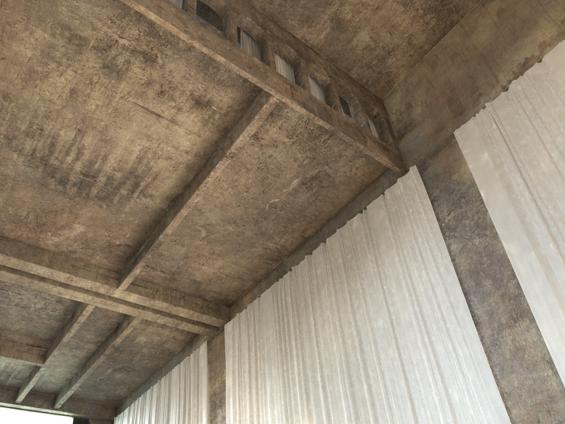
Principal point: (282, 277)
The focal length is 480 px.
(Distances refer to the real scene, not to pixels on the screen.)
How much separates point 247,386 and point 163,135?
263 inches

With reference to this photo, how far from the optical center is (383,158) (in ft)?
33.7

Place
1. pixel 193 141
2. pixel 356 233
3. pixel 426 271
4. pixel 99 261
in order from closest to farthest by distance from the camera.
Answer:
pixel 426 271 < pixel 193 141 < pixel 356 233 < pixel 99 261

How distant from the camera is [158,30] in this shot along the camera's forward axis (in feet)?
27.2

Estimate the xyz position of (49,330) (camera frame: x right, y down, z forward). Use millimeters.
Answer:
(-7553, 1710, 15711)

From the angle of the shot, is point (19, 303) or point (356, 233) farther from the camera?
point (19, 303)

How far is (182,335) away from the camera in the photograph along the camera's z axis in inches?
658

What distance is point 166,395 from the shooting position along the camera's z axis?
16.9 m

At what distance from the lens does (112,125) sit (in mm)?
9710

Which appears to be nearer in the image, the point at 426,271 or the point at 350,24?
the point at 426,271

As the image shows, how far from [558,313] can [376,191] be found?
5.39 metres

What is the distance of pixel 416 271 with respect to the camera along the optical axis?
30.6 ft

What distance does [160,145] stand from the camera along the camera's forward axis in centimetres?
1021

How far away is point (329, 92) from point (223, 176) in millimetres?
2988

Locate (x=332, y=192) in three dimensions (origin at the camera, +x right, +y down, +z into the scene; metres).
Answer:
(1.22, -2.05, 11.75)

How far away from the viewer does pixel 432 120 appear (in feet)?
34.7

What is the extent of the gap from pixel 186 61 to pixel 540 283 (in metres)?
7.06

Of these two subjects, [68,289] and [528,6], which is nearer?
[528,6]

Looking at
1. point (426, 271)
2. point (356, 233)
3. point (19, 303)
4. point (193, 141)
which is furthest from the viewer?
point (19, 303)

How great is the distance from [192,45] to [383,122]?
509 cm

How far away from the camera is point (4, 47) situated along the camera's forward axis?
27.2ft

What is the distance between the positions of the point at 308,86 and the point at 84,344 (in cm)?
1172

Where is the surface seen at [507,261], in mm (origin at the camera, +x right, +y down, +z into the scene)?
(3739, -260, 8063)
